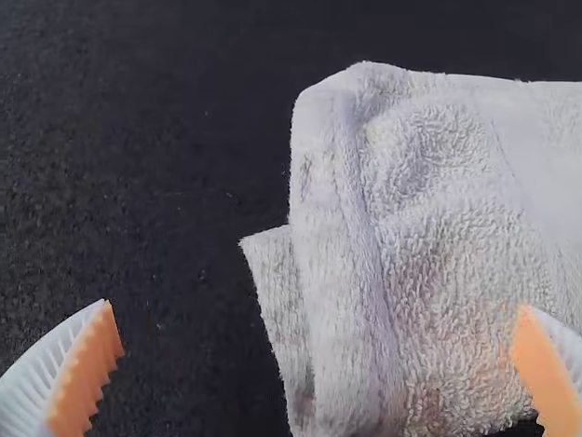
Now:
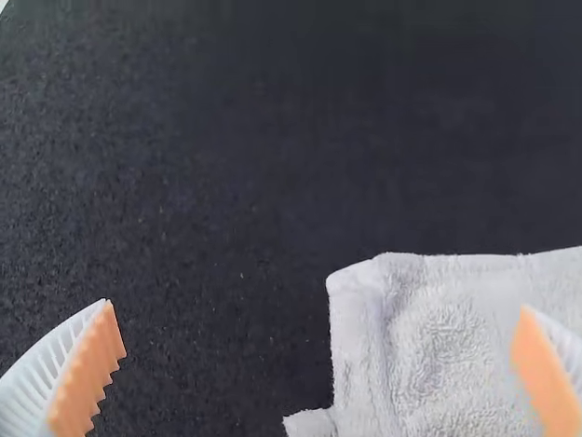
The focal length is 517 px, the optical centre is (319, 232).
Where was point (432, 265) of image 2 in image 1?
[417, 79]
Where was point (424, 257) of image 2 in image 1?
[408, 71]
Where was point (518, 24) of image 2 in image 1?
out of view
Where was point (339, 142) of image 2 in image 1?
out of view
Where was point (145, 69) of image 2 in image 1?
out of view
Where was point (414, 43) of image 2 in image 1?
out of view
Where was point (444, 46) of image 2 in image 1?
out of view
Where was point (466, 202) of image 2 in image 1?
[451, 30]
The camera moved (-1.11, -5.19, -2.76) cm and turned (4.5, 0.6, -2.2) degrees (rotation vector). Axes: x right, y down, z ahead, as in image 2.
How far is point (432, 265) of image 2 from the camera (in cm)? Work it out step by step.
Match in image 1: (417, 79)
Lens distortion: too large to triangulate
Depth ≈ 20.4 cm
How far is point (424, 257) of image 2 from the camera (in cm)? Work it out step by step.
Match in image 1: (408, 71)
Lens distortion: too large to triangulate
Depth ≈ 20.5 cm
